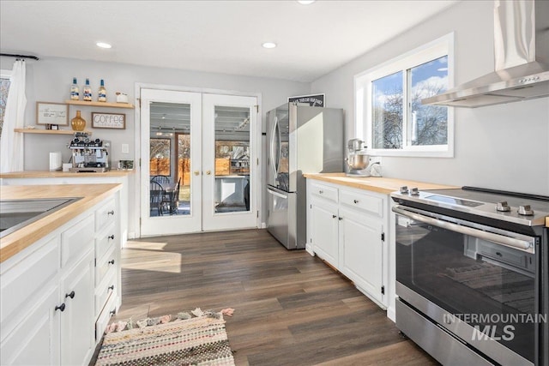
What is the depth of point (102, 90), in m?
3.885
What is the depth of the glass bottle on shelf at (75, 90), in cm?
380.3
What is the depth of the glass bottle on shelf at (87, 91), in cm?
381.8
